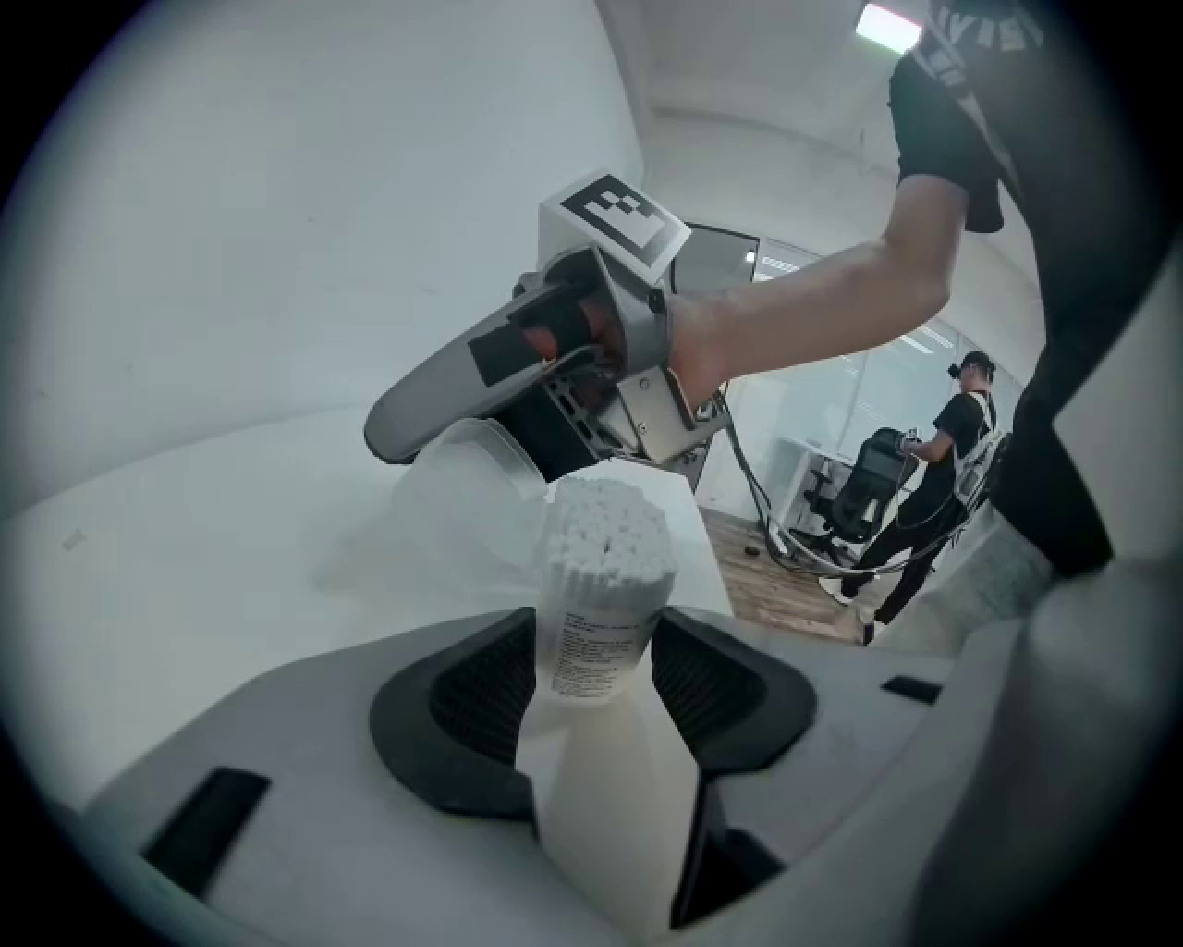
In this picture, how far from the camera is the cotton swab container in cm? 7.6
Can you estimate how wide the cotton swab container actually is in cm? 3.9
